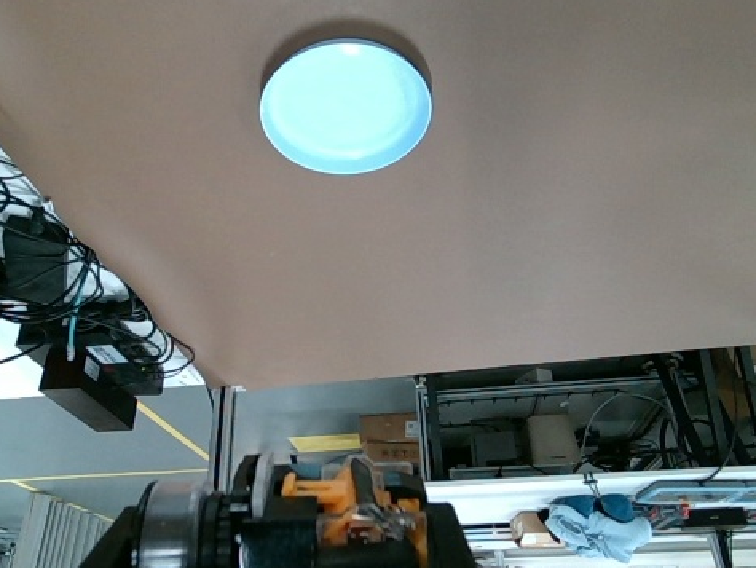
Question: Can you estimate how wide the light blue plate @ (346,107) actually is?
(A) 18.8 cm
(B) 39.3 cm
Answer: A

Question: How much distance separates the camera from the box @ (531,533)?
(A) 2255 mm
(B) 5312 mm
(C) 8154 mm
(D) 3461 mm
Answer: A

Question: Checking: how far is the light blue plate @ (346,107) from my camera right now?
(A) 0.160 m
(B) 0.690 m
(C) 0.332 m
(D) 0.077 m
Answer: B

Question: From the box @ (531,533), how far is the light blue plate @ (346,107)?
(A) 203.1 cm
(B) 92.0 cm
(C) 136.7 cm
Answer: A

